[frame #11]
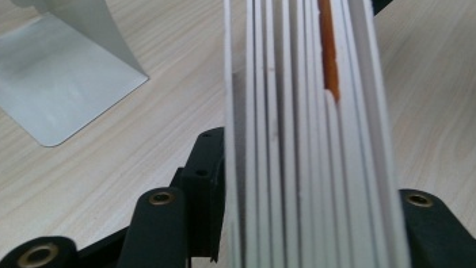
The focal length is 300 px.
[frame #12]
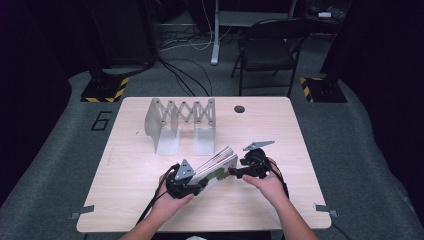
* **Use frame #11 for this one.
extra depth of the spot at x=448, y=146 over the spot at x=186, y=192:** 11.4 centimeters.
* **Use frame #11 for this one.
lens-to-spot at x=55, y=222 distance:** 16.3 centimeters.
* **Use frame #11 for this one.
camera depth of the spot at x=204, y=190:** 7.7 centimeters.
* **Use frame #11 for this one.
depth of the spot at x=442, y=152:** 18.9 centimeters.
